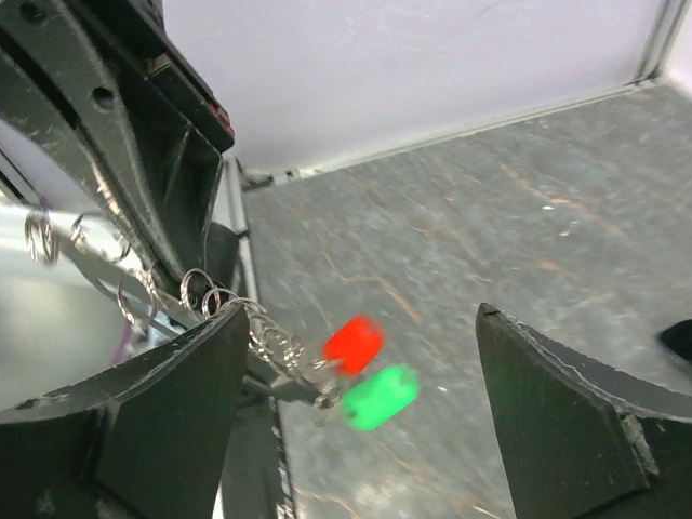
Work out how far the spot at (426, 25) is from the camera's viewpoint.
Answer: Estimated at 25.7 in.
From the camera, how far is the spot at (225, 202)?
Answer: The depth is 26.5 in.
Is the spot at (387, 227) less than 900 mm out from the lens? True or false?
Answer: true
